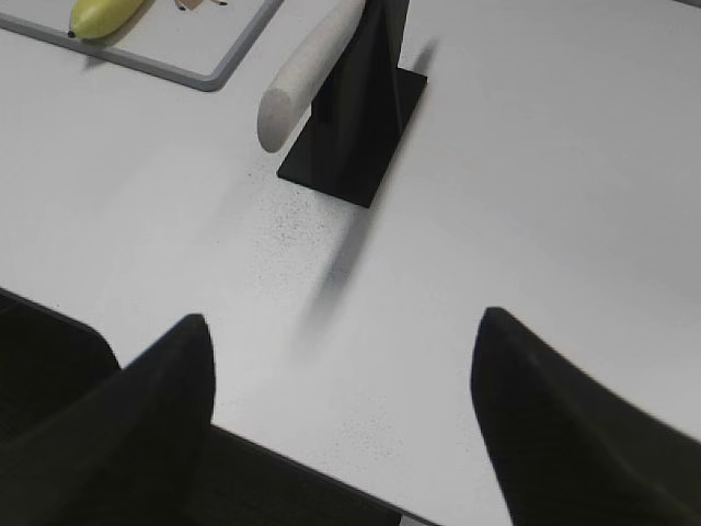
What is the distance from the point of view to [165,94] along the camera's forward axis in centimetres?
45.9

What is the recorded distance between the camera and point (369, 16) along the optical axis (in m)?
0.34

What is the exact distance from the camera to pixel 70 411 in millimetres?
81

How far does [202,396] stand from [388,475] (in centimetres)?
23.1

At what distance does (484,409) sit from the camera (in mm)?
115

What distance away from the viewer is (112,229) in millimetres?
387

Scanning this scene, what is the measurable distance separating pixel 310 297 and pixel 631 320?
221 millimetres

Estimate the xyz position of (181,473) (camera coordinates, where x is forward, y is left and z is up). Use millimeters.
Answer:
(100, 32, -43)

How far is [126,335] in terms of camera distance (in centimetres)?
34.7

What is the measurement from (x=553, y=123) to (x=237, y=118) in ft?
0.89

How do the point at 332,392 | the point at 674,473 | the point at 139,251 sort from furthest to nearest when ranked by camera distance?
the point at 139,251
the point at 332,392
the point at 674,473

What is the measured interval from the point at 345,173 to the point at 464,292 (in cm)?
13.0

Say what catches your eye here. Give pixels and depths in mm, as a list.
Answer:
- stand (356, 109): 381 mm

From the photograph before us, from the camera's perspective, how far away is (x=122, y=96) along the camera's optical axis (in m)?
0.46

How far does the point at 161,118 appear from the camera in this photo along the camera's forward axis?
1.459 ft

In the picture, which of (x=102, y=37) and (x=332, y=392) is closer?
(x=332, y=392)

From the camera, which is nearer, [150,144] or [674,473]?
[674,473]

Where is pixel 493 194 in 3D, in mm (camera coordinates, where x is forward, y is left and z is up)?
(423, -111, 38)
